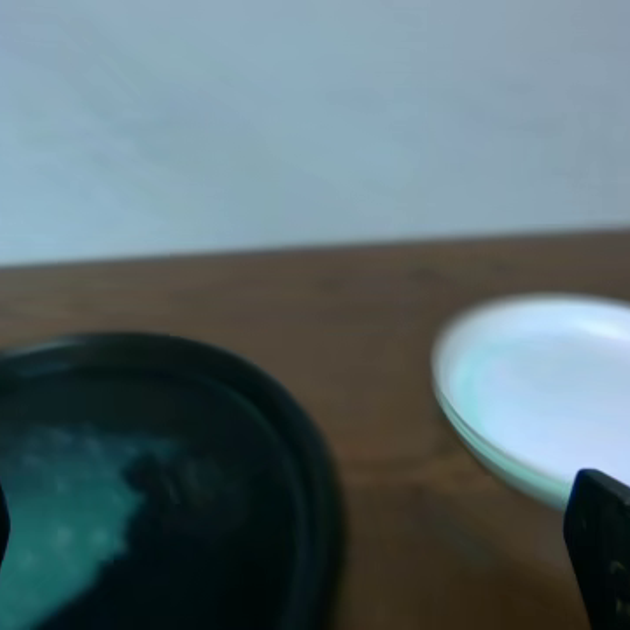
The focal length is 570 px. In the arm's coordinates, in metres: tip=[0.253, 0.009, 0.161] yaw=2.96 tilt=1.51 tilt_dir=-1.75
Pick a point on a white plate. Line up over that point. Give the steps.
White plate: pixel (587, 384)
Spot straight below the gripper: below the image
Error right in the image ≈ 0.180 m
Error up in the image ≈ 0.233 m
Image right, in the arm's axes = (cos(yaw), sin(yaw)) = (cos(2.96), sin(2.96)) = (-0.984, 0.181)
Image up, in the arm's axes = (-sin(yaw), cos(yaw)) = (-0.181, -0.984)
Move = error right * image right + error up * image up = 0.180 * (-0.984, 0.181) + 0.233 * (-0.181, -0.984) = (-0.219, -0.197) m
New position = tip + move = (0.253, 0.009) + (-0.219, -0.197) = (0.034, -0.188) m
Distance to move = sqrt((-0.219)^2 + (-0.197)^2) = 0.295 m
Lined up already (within 0.02 m)? 0.295 >= 0.02, so no
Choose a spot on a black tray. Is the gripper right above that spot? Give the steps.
Black tray: pixel (135, 426)
Spot straight below the gripper: below the image
Error right in the image ≈ -0.115 m
Error up in the image ≈ 0.230 m
Image right, in the arm's axes = (cos(yaw), sin(yaw)) = (cos(2.96), sin(2.96)) = (-0.984, 0.181)
Image up, in the arm's axes = (-sin(yaw), cos(yaw)) = (-0.181, -0.984)
Move = error right * image right + error up * image up = -0.115 * (-0.984, 0.181) + 0.230 * (-0.181, -0.984) = (0.072, -0.247) m
New position = tip + move = (0.253, 0.009) + (0.072, -0.247) = (0.325, -0.238) m
Distance to move = sqrt(0.072^2 + (-0.247)^2) = 0.257 m
Lined up (within 0.02 m)? 0.257 >= 0.02, so no
